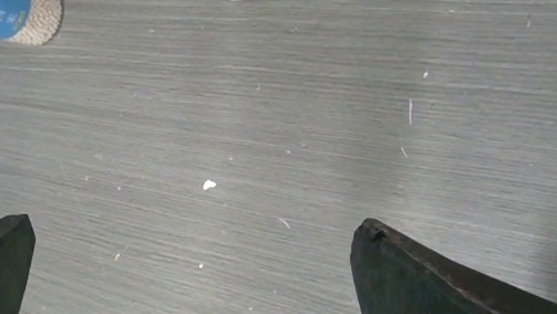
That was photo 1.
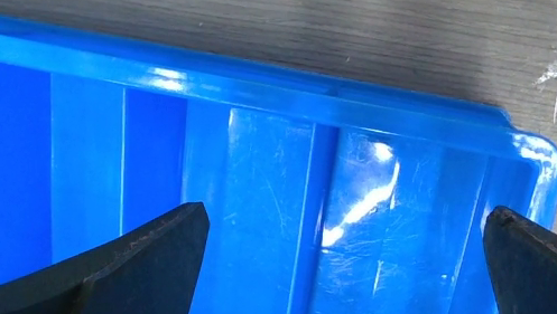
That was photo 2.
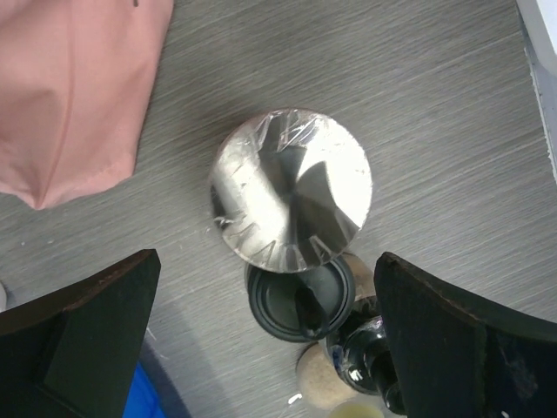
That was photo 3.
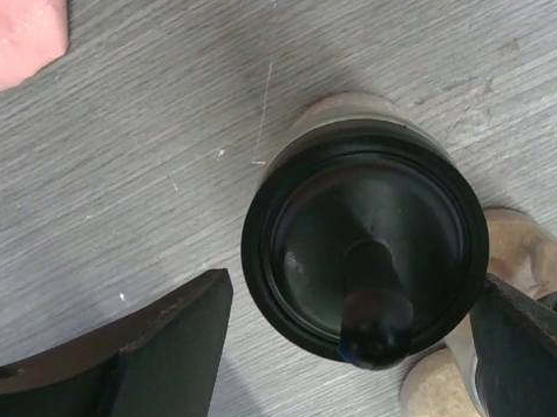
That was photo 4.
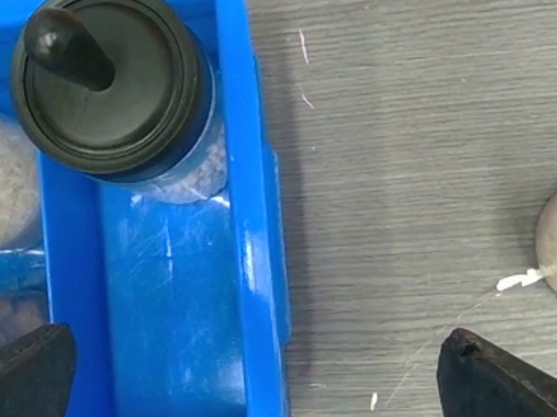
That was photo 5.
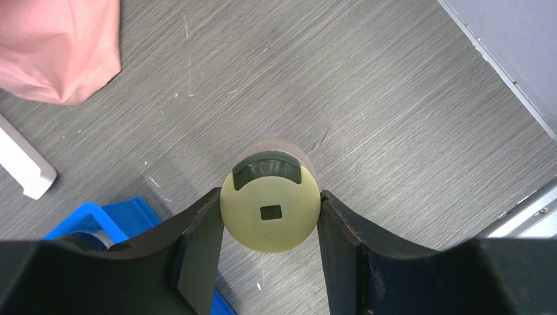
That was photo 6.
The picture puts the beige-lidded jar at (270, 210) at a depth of 13.0 cm.
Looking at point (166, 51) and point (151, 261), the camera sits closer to point (151, 261).
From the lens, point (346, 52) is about 31.8 cm away.
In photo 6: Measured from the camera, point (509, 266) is 3.2 cm away.
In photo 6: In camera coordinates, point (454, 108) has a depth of 31.0 cm.
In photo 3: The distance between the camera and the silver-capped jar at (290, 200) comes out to 15.2 cm.
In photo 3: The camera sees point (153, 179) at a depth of 29.7 cm.
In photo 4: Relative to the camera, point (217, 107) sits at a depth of 22.6 cm.
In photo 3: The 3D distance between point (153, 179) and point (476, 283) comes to 29.9 cm.
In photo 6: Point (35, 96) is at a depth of 32.8 cm.
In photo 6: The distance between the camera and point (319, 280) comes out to 32.0 cm.
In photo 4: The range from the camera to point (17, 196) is 24.9 cm.
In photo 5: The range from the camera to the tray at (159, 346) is 31.0 cm.
